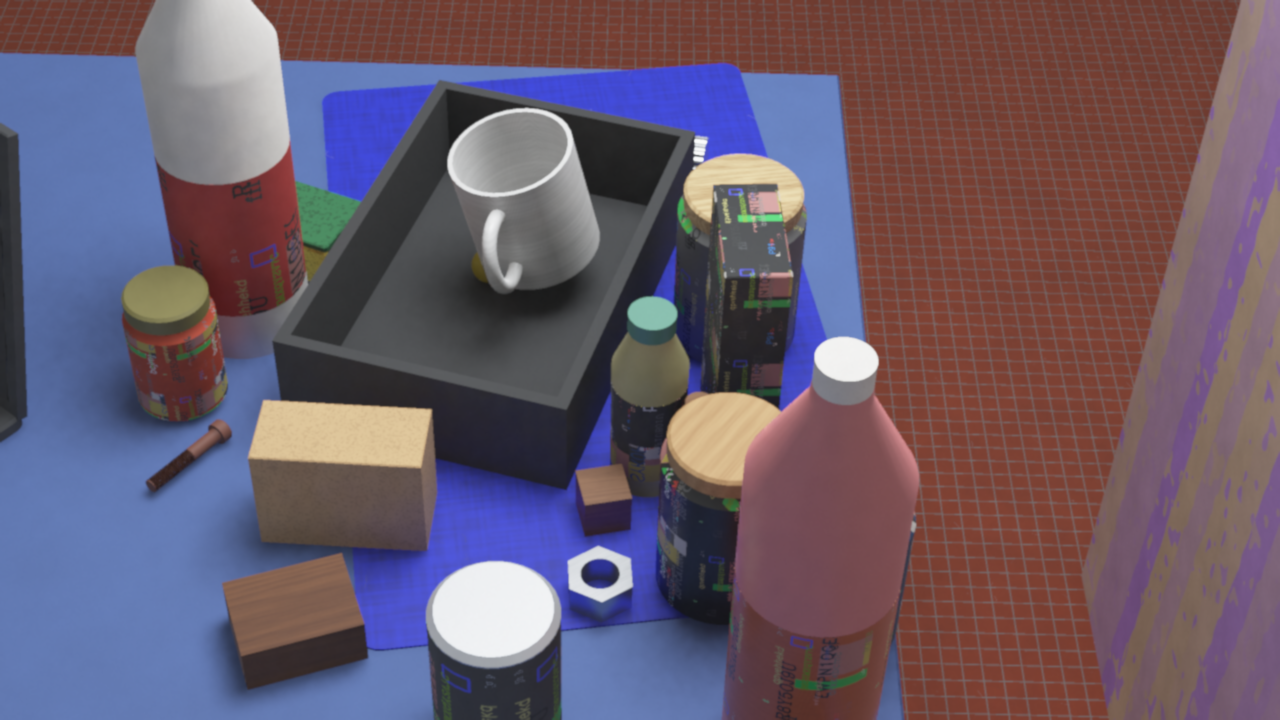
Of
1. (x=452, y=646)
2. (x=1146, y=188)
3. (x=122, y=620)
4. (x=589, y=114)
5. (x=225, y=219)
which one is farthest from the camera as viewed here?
(x=1146, y=188)

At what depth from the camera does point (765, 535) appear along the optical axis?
983mm

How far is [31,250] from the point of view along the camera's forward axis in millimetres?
1450

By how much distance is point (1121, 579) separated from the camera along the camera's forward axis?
75.63 inches

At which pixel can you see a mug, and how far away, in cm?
[531, 218], 133.2 cm

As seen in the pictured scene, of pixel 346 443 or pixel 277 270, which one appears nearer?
pixel 346 443

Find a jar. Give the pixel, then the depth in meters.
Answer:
(174,343), 1.274 meters

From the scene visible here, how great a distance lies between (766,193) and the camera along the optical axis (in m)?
1.228

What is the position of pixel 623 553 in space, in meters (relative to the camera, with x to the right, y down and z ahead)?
(-0.010, 0.123, 1.253)

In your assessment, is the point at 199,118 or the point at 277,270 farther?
the point at 277,270

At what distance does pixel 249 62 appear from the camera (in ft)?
4.007

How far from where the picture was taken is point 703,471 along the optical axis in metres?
1.128

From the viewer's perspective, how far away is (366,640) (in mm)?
1179

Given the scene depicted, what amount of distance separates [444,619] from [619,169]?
1.651 feet

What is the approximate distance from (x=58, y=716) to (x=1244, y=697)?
895 millimetres

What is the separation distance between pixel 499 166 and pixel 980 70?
1.478 m

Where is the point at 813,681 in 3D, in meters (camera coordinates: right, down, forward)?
(0.091, 0.169, 1.041)

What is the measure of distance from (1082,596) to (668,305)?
1004 mm

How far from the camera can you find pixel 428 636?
3.538ft
